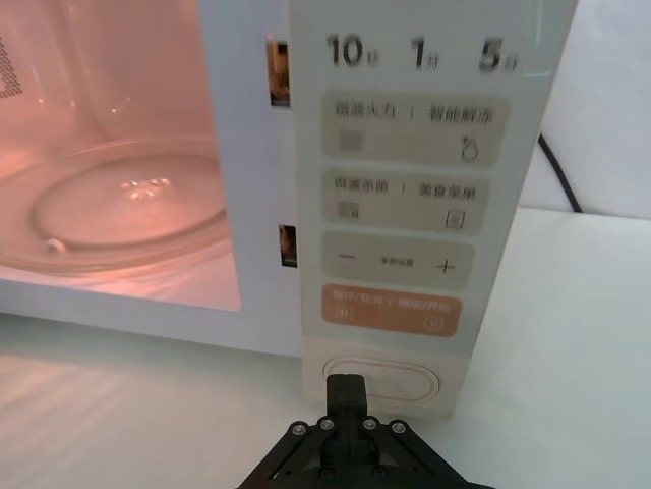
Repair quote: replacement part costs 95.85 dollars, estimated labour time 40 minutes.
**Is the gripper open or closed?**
Closed

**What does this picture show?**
A white microwave with its door open and its interior lit stands on a white surface, with a black gripper in front of its control panel.

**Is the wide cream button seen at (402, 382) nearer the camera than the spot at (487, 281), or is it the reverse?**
spot at (487, 281)

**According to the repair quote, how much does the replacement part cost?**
The replacement part costs 95.85 dollars.

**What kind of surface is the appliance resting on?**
A plain white tabletop

